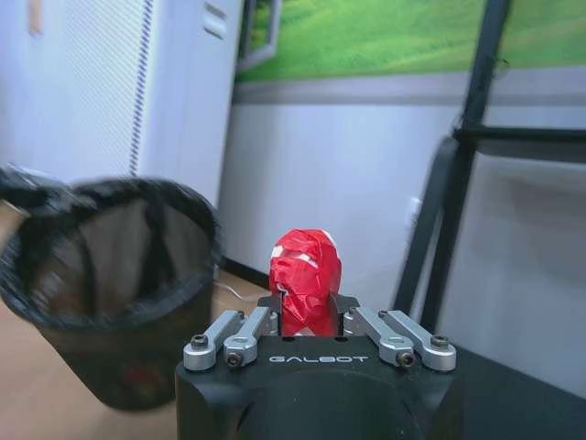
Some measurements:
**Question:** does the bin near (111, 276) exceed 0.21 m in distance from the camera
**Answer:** Yep

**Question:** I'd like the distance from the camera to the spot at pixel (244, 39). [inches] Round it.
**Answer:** 55 in

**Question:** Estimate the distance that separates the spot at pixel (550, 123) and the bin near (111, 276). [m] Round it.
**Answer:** 0.93 m

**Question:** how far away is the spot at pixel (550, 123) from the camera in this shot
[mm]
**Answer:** 791 mm

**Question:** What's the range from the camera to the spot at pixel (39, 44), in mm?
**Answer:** 1446 mm

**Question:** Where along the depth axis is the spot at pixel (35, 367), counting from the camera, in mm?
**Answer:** 725 mm

